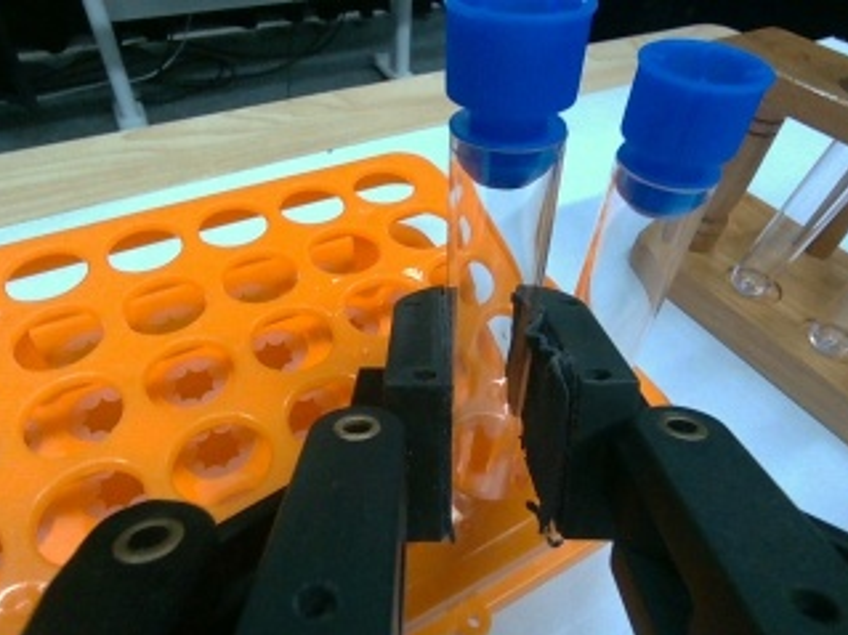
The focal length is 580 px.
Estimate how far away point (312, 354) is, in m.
0.129
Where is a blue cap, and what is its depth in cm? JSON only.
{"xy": [703, 81], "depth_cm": 7.0}
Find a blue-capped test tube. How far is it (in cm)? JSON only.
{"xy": [514, 38], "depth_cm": 5.3}
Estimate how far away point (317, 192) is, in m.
0.169
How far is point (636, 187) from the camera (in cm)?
8.1
